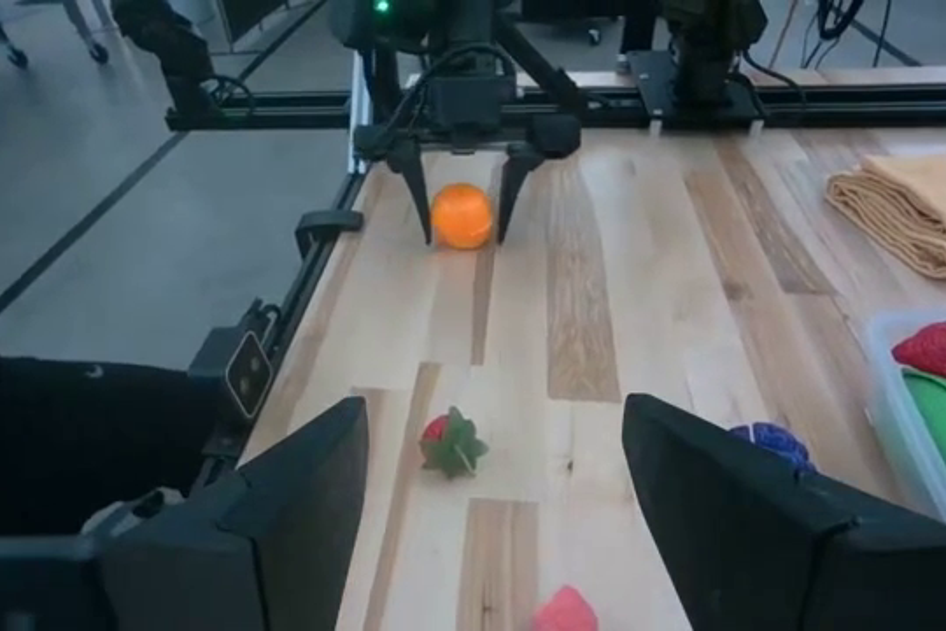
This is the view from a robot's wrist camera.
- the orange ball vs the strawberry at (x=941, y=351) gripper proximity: the strawberry
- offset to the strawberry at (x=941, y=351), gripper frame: right 10.4 inches, down 2.7 inches and forward 7.5 inches
